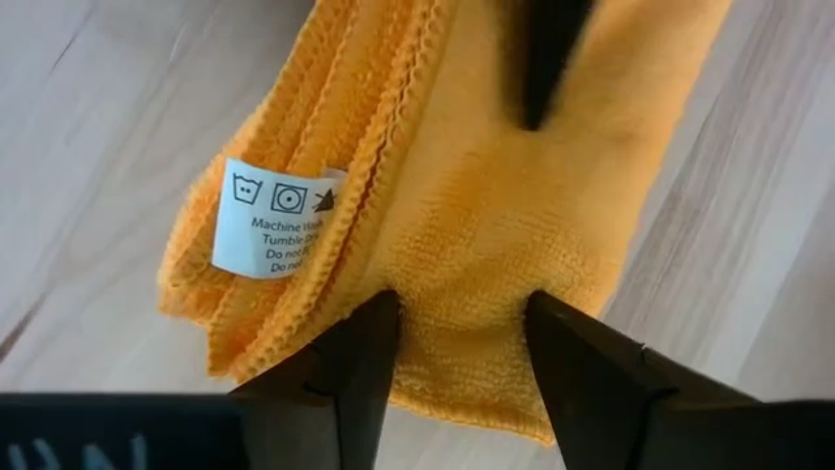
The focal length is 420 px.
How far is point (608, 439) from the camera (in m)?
0.07
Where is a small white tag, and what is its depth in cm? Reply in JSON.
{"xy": [277, 204], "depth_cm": 8.7}
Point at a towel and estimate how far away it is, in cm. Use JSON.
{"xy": [485, 214], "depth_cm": 10.4}
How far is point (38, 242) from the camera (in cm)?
10.3
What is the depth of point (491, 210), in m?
0.10
